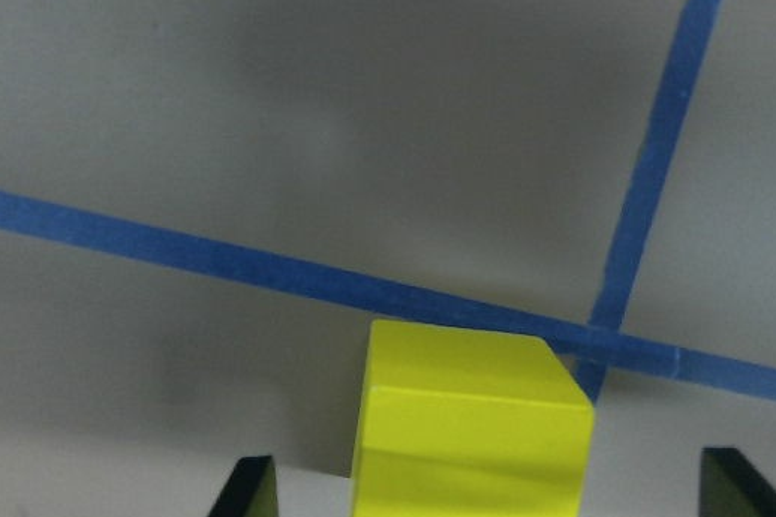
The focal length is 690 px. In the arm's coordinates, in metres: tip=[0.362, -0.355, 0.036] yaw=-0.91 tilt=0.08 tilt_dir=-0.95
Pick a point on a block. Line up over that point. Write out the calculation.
Block: pixel (471, 459)
Spot straight below the gripper: (483, 467)
Offset right in the picture: about -0.004 m
Offset up in the picture: about 0.008 m
Picture right, in the arm's axes = (cos(yaw), sin(yaw)) = (cos(-0.91), sin(-0.91)) = (0.614, -0.790)
Picture up, in the arm's axes = (-sin(yaw), cos(yaw)) = (0.790, 0.614)
Move = offset right * picture right + offset up * picture up = -0.004 * (0.614, -0.790) + 0.008 * (0.790, 0.614) = (0.004, 0.008) m
Target = tip + move = (0.362, -0.355) + (0.004, 0.008) = (0.366, -0.347) m
Length of the move = sqrt(0.004^2 + 0.008^2) = 0.009 m
Lined up before the move (within 0.02 m)? 0.009 < 0.02, so yes
